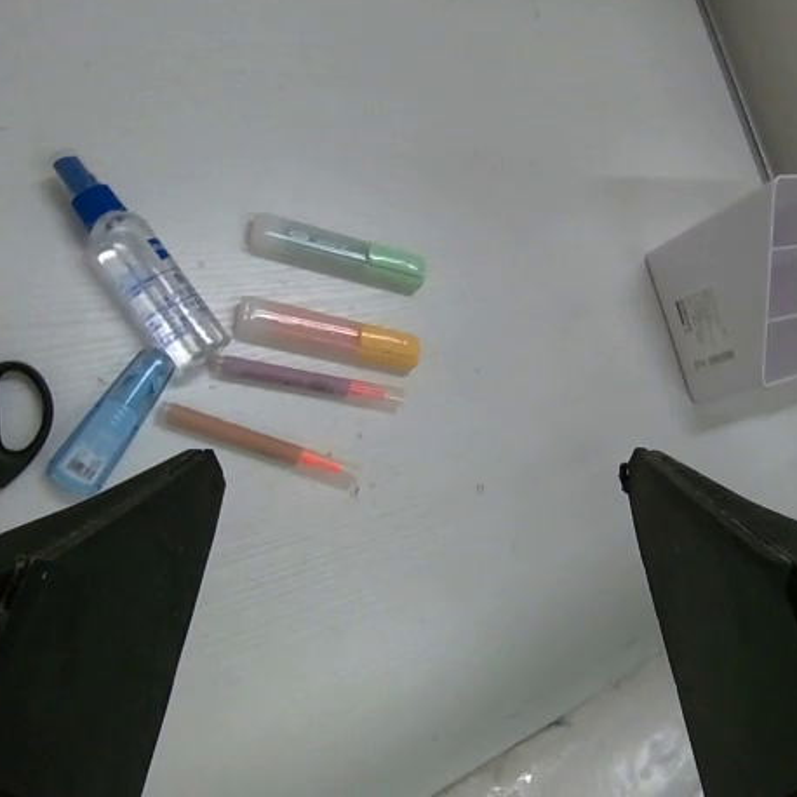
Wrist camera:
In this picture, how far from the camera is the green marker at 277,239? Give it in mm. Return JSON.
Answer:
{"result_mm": 418}
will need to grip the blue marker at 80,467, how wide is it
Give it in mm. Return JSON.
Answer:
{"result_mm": 25}
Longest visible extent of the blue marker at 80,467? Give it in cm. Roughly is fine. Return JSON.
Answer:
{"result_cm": 8}
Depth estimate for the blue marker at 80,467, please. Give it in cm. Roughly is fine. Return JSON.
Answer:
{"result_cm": 33}
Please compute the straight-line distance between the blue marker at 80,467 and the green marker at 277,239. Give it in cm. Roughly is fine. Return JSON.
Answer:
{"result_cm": 17}
